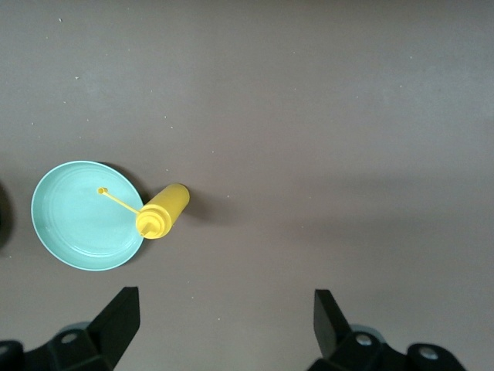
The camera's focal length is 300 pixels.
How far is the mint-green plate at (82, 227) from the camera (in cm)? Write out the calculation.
Real size ≈ 19.7 cm
Edges: (86, 161), (86, 270)
Size in the image = 270 − 161 = 109 px
Depth = focal length × real size ÷ size in the image = 300 × 19.7 ÷ 109 = 54.2 cm
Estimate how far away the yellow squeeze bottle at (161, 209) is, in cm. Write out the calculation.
Real size ≈ 4.3 cm
Edges: (152, 199), (174, 222)
Size in the image = √((174 − 152)² + (222 − 199)²) = 32 px
Depth = focal length × real size ÷ size in the image = 300 × 4.3 ÷ 32 = 40.3 cm
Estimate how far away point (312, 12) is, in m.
0.462
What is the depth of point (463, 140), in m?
0.501
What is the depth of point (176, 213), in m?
0.424
